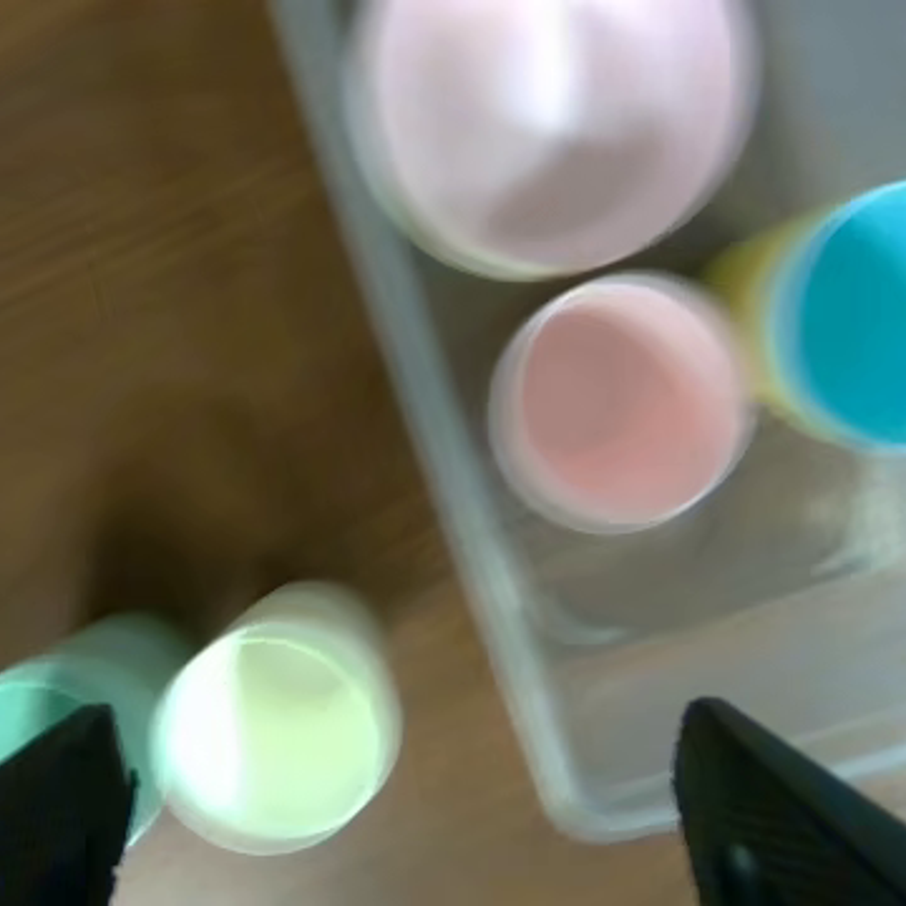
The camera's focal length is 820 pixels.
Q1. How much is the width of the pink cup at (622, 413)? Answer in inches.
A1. 3.1

